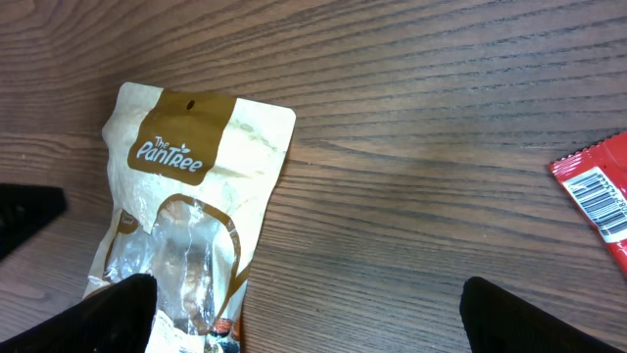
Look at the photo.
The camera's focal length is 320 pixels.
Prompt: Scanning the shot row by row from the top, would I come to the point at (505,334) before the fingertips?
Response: no

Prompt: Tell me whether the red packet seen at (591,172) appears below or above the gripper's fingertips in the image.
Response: above

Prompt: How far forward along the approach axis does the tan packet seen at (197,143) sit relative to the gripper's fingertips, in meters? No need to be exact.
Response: 0.14 meters

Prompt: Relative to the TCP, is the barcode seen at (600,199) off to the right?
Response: yes

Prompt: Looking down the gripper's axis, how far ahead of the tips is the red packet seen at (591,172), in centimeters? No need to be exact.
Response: 7 centimeters

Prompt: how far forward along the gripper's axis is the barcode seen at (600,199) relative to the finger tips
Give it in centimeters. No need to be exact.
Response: 6 centimeters

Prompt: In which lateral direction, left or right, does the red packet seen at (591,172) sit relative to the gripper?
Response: right

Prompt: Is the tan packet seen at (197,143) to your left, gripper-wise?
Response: yes

